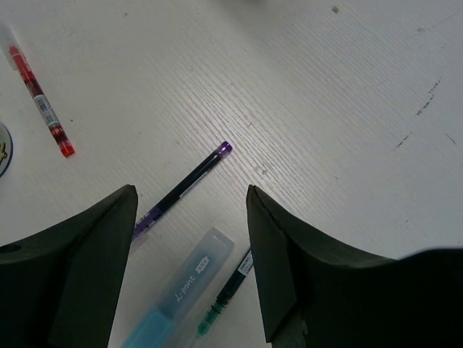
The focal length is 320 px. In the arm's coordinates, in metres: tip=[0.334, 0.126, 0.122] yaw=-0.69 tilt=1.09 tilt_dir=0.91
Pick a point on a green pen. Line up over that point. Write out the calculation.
Green pen: pixel (225, 300)
Spot straight below the gripper: (203, 205)
Error right in the picture ≈ 0.018 m
Error up in the picture ≈ -0.071 m
Picture right, in the arm's axes = (cos(yaw), sin(yaw)) = (cos(-0.69), sin(-0.69)) = (0.771, -0.637)
Picture up, in the arm's axes = (-sin(yaw), cos(yaw)) = (0.637, 0.771)
Move = error right × picture right + error up × picture up = 0.018 × (0.771, -0.637) + (-0.071) × (0.637, 0.771) = (-0.031, -0.066) m
Target = tip + move = (0.334, 0.126) + (-0.031, -0.066) = (0.303, 0.060) m
Distance to move = √((-0.031)² + (-0.066)²) = 0.073 m
Lined up already (within 0.02 m)? 0.073 ≥ 0.02, so no
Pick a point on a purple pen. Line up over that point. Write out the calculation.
Purple pen: pixel (181, 190)
Spot straight below the gripper: (203, 205)
Error right in the picture ≈ -0.017 m
Error up in the picture ≈ 0.012 m
Picture right, in the arm's axes = (cos(yaw), sin(yaw)) = (cos(-0.69), sin(-0.69)) = (0.771, -0.637)
Picture up, in the arm's axes = (-sin(yaw), cos(yaw)) = (0.637, 0.771)
Move = error right × picture right + error up × picture up = -0.017 × (0.771, -0.637) + 0.012 × (0.637, 0.771) = (-0.005, 0.020) m
Target = tip + move = (0.334, 0.126) + (-0.005, 0.020) = (0.329, 0.146) m
Distance to move = √((-0.005)² + 0.020²) = 0.021 m
Lined up already (within 0.02 m)? 0.021 ≥ 0.02, so no
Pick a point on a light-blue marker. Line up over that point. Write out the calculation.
Light-blue marker: pixel (181, 294)
Spot straight below the gripper: (203, 205)
Error right in the picture ≈ -0.015 m
Error up in the picture ≈ -0.065 m
Picture right, in the arm's axes = (cos(yaw), sin(yaw)) = (cos(-0.69), sin(-0.69)) = (0.771, -0.637)
Picture up, in the arm's axes = (-sin(yaw), cos(yaw)) = (0.637, 0.771)
Move = error right × picture right + error up × picture up = -0.015 × (0.771, -0.637) + (-0.065) × (0.637, 0.771) = (-0.053, -0.041) m
Target = tip + move = (0.334, 0.126) + (-0.053, -0.041) = (0.281, 0.085) m
Distance to move = √((-0.053)² + (-0.041)²) = 0.067 m
Lined up already (within 0.02 m)? 0.067 ≥ 0.02, so no
